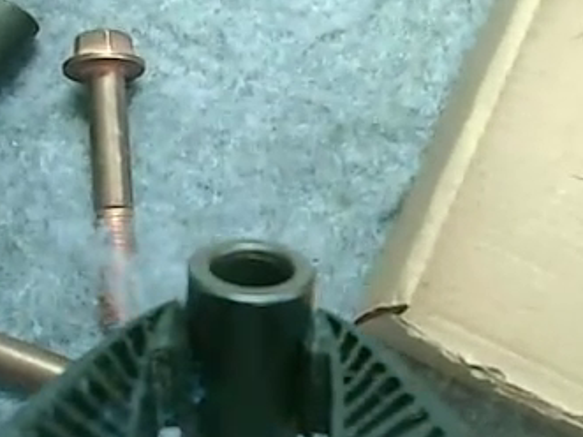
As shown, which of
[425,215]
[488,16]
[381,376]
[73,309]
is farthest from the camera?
[488,16]

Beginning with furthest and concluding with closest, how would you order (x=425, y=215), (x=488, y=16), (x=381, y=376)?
(x=488, y=16) → (x=425, y=215) → (x=381, y=376)

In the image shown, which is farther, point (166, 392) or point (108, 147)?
point (108, 147)

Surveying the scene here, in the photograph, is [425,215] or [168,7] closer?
[425,215]

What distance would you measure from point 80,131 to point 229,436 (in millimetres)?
115

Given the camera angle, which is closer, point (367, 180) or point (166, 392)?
point (166, 392)

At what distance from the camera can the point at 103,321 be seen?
19.5 centimetres

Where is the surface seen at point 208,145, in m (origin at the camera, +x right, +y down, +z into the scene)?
(-0.022, -0.019, 0.207)

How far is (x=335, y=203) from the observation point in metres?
0.206

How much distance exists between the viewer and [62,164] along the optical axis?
203mm

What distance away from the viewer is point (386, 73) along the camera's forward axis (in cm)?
21.6

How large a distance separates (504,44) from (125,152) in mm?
94

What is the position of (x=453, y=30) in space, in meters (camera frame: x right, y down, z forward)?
(0.045, -0.053, 0.220)

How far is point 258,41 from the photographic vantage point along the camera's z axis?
0.215 metres

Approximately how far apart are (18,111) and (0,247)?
0.036 meters

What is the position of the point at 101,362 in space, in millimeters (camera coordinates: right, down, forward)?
(-25, 19, 107)

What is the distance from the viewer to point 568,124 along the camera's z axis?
21.5cm

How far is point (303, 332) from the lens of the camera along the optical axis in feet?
0.376

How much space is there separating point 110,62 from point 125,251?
47 millimetres

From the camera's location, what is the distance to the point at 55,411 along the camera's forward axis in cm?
9.6

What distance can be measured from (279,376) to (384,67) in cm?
12.4

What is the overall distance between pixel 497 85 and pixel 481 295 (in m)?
0.062

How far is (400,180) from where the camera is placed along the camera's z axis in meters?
0.209
